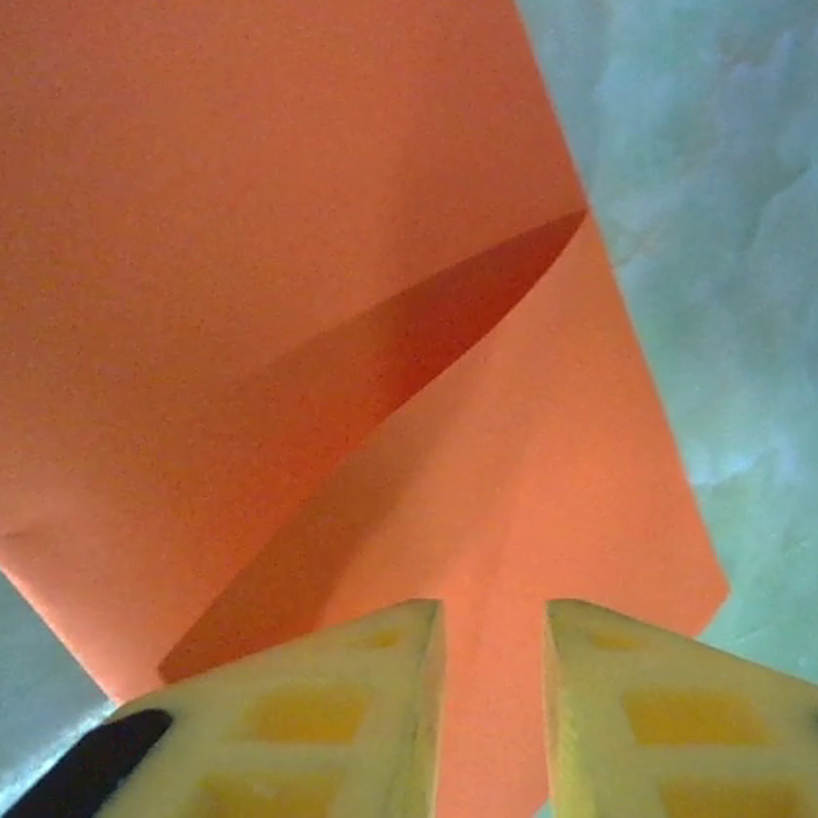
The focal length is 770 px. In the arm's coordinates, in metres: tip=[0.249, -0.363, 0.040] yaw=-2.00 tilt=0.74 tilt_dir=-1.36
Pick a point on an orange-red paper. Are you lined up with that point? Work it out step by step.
Orange-red paper: at (247, 340)
Where the gripper would land, going straight down: (394, 533)
Offset right in the image ~ -0.022 m
Offset up in the image ~ 0.029 m
Image right, in the arm's axes = (cos(yaw), sin(yaw)) = (cos(-2.00), sin(-2.00)) = (-0.416, -0.909)
Image up, in the arm's axes = (-sin(yaw), cos(yaw)) = (0.909, -0.416)
Move = offset right * image right + offset up * image up = -0.022 * (-0.416, -0.909) + 0.029 * (0.909, -0.416) = (0.036, 0.008) m
Target = tip + move = (0.249, -0.363) + (0.036, 0.008) = (0.285, -0.355) m
Distance to move = sqrt(0.036**2 + 0.008**2) = 0.037 m
Lined up (within 0.02 m)? 0.037 >= 0.02, so no
